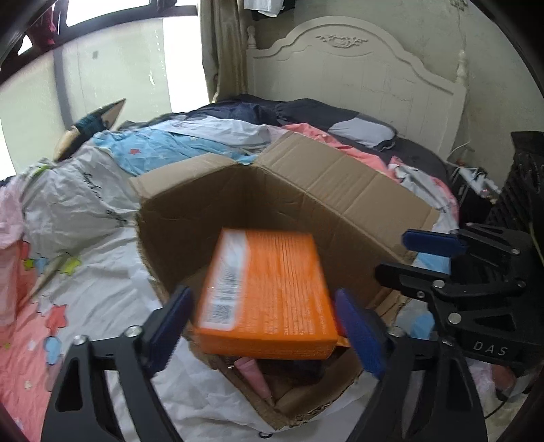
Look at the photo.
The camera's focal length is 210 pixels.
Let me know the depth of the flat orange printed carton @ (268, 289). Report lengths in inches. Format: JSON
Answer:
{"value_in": 4}
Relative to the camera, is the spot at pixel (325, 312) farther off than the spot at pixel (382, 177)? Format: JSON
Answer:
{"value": false}
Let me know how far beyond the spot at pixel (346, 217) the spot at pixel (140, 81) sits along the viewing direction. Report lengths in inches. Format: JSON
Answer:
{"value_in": 27}
